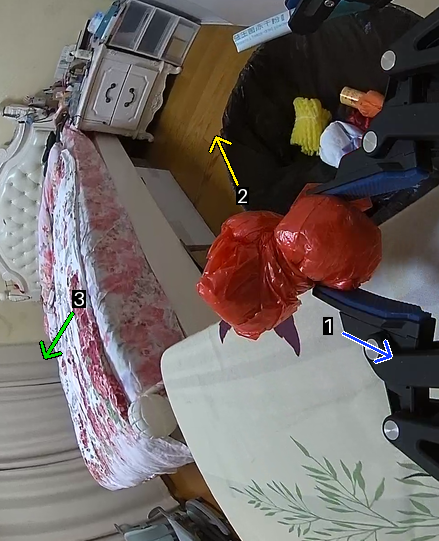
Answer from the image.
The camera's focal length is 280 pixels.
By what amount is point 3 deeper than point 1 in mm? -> 2508
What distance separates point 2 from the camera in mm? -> 1179
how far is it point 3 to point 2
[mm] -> 2873
